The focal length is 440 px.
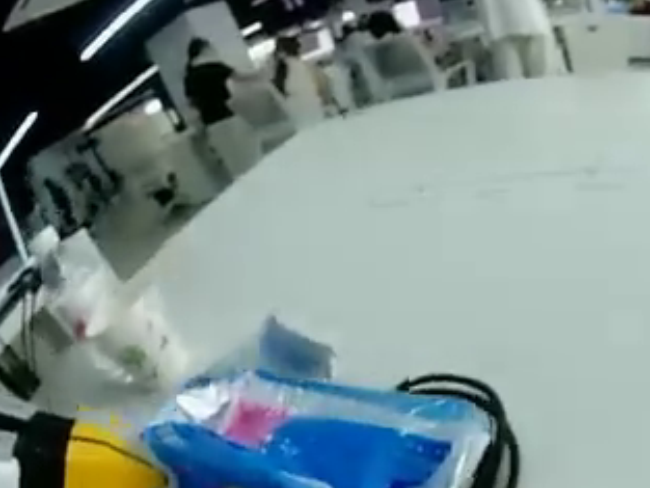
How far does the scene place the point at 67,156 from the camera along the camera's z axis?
174.69 inches

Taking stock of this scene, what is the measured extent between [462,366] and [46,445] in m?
0.225

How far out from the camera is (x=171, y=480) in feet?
0.520

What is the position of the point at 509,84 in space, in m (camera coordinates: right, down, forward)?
(0.388, -0.378, 0.876)

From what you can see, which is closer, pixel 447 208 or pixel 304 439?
pixel 304 439

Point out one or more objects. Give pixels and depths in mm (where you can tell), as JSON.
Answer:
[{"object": "pack", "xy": [302, 480], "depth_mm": 123}, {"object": "cable", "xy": [495, 453]}]

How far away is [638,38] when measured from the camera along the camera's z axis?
2648mm

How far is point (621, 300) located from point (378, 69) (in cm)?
280.8

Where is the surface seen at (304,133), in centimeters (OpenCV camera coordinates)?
(-5.7, -29.6, 114.9)

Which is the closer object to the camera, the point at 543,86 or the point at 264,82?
the point at 543,86

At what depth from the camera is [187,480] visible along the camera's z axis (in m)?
0.153

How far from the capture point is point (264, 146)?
3.086 meters

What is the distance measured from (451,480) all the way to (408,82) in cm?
285.6

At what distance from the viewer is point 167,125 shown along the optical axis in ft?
14.483

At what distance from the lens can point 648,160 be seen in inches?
15.17

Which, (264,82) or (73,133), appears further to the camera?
(73,133)

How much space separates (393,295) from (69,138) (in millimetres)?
5252

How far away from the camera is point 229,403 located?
18.1 cm
